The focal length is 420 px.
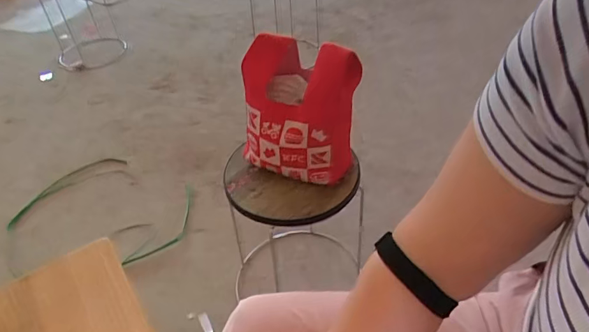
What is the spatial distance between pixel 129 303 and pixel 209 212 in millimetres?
752

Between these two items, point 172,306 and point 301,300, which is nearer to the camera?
point 301,300

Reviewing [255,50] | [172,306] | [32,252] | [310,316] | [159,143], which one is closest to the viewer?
[310,316]

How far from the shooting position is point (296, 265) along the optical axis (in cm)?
120.9

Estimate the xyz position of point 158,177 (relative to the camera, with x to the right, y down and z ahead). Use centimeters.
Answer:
(-49.0, 4.0, 152.4)

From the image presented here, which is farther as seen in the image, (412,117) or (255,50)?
(412,117)

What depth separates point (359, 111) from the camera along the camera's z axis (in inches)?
63.78

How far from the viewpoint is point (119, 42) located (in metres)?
2.452

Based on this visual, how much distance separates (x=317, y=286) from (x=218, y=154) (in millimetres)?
646

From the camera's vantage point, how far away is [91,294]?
0.592m

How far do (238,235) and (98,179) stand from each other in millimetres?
578

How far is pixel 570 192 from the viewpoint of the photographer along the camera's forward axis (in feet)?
0.829

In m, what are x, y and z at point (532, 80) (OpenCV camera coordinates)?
(0.133, -0.048, 0.237)

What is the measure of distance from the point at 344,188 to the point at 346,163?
0.050 m

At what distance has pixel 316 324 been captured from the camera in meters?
0.486

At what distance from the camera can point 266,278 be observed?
1.194 meters

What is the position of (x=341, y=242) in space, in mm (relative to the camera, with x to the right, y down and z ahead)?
(139, 222, 1235)

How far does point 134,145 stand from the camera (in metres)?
1.649

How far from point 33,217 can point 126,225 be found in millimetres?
285

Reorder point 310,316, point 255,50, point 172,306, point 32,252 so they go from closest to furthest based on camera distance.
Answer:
point 310,316, point 255,50, point 172,306, point 32,252

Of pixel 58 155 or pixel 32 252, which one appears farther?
pixel 58 155

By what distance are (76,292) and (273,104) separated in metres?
0.423

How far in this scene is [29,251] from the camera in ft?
4.180
